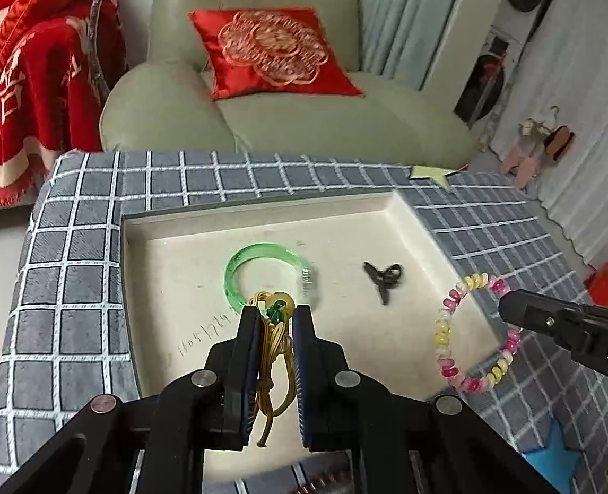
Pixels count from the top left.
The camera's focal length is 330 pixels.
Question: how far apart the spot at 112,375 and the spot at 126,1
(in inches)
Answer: ~58.6 inches

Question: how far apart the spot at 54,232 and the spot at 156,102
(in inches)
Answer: ~15.9 inches

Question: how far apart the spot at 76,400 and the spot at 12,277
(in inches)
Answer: ~33.3 inches

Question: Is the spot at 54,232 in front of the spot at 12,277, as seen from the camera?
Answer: yes

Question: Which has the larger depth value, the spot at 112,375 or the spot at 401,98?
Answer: My answer is the spot at 401,98.

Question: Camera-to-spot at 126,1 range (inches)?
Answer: Approximately 37.1 inches.

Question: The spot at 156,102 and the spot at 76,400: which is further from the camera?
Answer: Probably the spot at 156,102.

